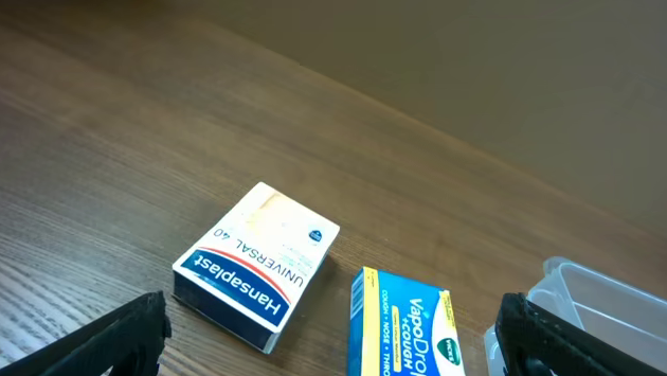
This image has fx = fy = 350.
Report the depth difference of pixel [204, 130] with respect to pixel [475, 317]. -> About 6.5 cm.
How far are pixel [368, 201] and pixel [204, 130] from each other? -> About 20.2 cm.
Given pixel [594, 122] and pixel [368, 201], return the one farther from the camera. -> Pixel [594, 122].
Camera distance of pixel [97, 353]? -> About 6.8 cm.
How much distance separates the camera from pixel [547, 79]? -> About 51.5 cm.
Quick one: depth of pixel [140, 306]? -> About 8.3 cm.
